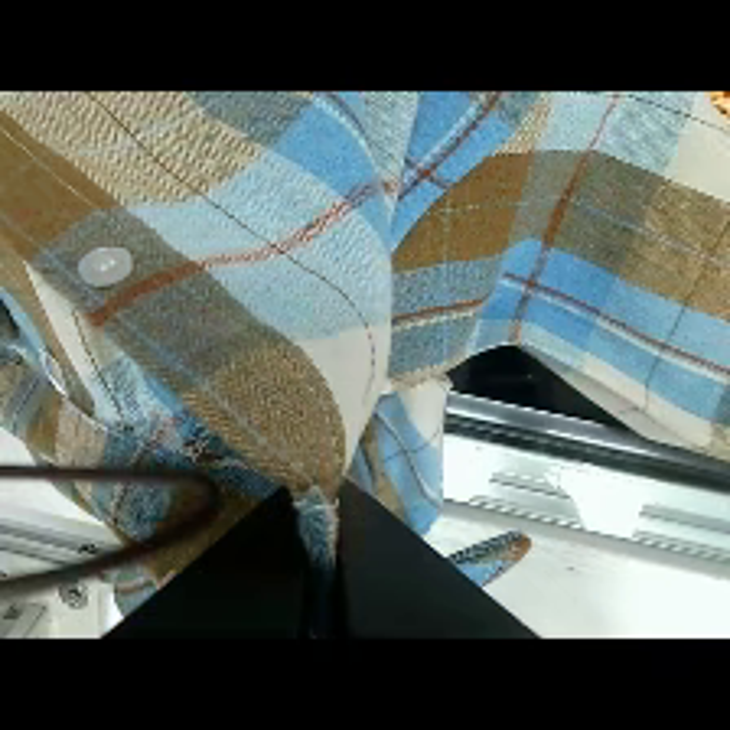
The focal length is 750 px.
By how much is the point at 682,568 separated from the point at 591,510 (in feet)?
0.193

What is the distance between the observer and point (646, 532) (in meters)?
0.392

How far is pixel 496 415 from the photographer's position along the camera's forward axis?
1.244 feet

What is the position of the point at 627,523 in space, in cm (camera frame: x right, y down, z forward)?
(16.3, 6.2, 39.2)

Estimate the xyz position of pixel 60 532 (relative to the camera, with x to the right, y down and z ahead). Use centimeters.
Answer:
(-16.0, 8.0, 46.7)

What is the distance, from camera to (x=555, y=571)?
1.352 ft

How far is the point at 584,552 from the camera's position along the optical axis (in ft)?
1.325

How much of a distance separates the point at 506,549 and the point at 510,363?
0.363ft

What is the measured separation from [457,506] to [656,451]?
103mm

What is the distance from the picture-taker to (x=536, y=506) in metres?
0.398

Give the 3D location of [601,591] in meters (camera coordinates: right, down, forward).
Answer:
(0.157, 0.103, 0.412)

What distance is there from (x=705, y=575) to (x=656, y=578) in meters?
0.024

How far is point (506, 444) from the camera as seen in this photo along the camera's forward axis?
0.386 m

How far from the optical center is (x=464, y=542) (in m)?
0.414

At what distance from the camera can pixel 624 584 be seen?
0.408 m

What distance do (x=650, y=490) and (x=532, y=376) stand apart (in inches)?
3.48

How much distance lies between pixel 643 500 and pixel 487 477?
0.079 metres

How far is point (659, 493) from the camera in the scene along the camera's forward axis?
15.02 inches
